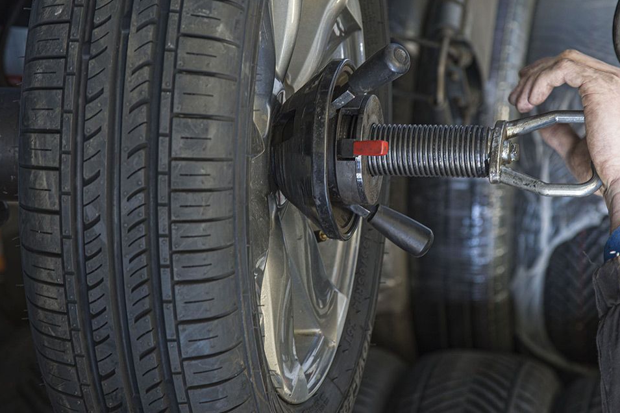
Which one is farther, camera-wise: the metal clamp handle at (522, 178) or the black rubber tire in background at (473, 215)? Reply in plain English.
Out of the metal clamp handle at (522, 178) and the black rubber tire in background at (473, 215), the one further from the camera is the black rubber tire in background.
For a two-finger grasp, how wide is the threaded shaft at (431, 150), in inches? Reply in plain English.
The threaded shaft at (431, 150) is roughly 1.8 in across.
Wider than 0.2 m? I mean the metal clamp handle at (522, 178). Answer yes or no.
No
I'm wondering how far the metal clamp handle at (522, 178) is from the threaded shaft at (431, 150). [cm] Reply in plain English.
distance from the threaded shaft at (431, 150) to the metal clamp handle at (522, 178) is roughly 8.6 cm
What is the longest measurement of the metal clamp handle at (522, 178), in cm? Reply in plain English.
The estimated length of the metal clamp handle at (522, 178) is 10.8 cm.
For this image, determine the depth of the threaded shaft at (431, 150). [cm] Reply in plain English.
In camera coordinates, the threaded shaft at (431, 150) has a depth of 108.0 cm.
